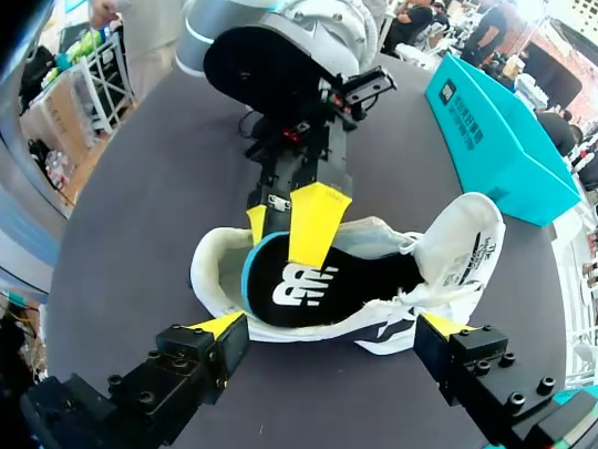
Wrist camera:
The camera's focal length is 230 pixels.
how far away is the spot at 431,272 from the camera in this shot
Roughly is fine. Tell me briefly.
Roughly 13 cm.
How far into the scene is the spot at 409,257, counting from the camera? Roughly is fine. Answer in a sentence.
The camera is 15 cm from the spot at 409,257.
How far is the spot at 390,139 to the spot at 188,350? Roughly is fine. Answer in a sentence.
They're about 40 cm apart.
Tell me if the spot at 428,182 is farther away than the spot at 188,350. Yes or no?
Yes.
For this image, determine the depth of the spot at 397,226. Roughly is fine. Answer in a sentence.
It's roughly 28 cm from the lens.
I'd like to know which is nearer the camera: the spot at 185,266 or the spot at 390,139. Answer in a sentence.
That's the spot at 185,266.
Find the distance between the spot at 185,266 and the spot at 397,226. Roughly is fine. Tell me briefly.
About 26 cm, straight-line.
